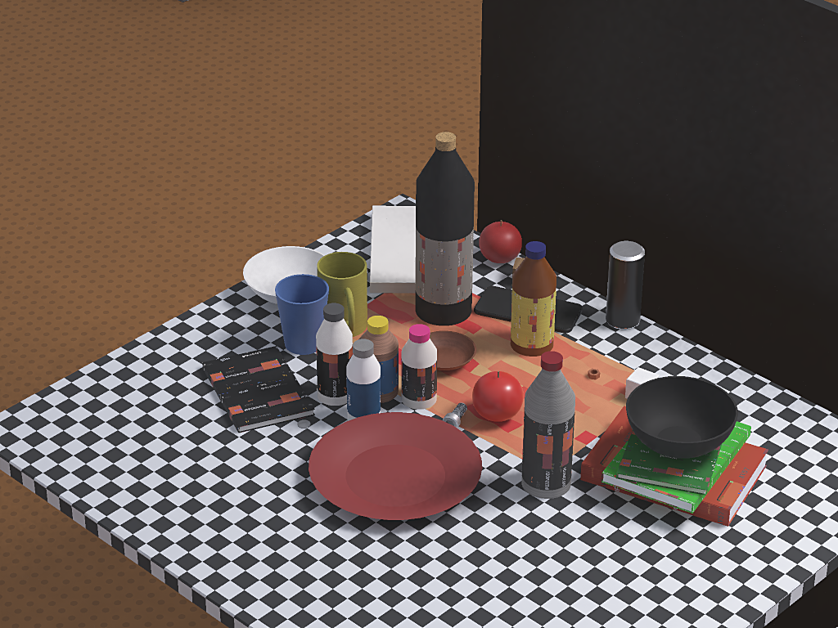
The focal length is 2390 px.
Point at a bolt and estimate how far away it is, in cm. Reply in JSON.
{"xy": [456, 414], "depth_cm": 345.3}
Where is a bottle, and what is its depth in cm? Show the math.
Location: (548, 431)
Endpoints: (524, 423), (574, 426)
Span in the image = √((574 - 524)² + (426 - 423)²) = 50 px
Physical span ≈ 6.8 cm
Distance from the camera = focal length · physical span / span in the image = 2390 · 6.8 / 50 = 325.0 cm
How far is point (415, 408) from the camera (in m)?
3.502
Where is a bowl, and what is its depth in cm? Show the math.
Location: (681, 415)
Endpoints: (628, 417), (736, 417)
Span in the image = 736 - 628 = 108 px
Physical span ≈ 15.1 cm
Distance from the camera = focal length · physical span / span in the image = 2390 · 15.1 / 108 = 334.2 cm
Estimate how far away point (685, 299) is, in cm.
392.1
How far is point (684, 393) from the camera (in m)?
3.387
